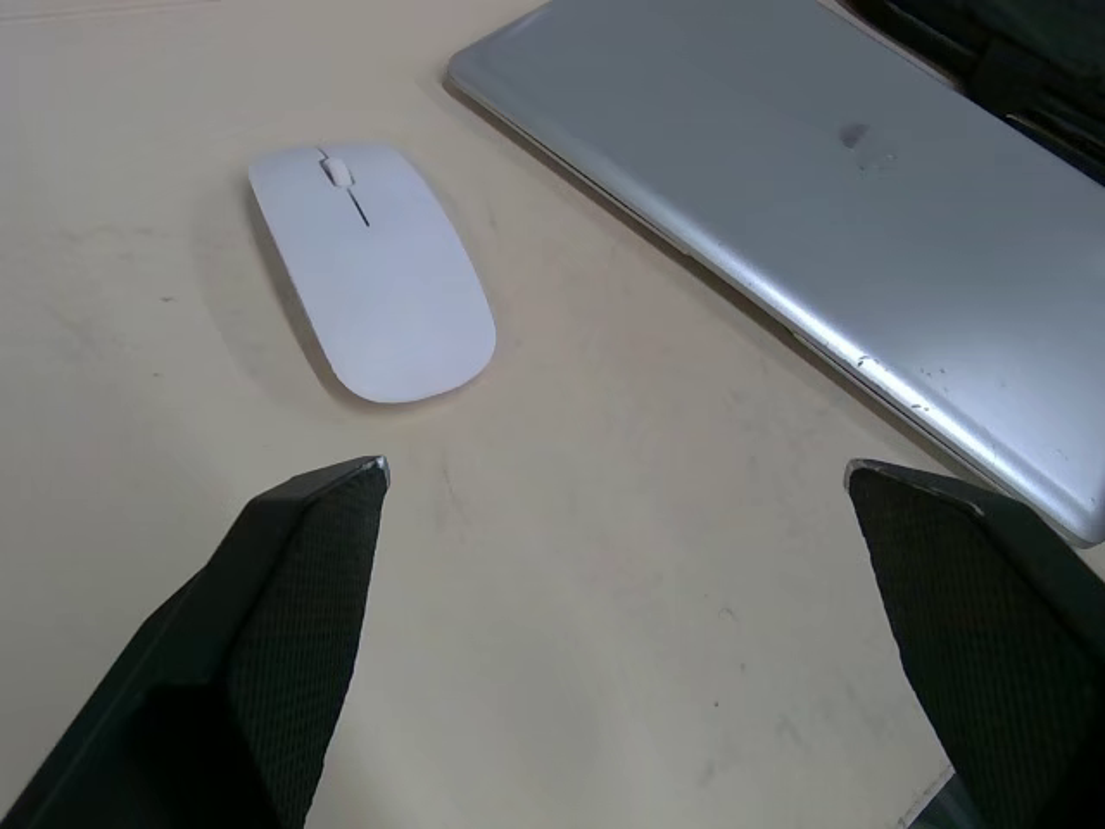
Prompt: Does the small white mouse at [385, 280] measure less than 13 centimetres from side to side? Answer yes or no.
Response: Yes.

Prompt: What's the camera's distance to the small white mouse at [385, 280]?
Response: Roughly 22.0 centimetres.

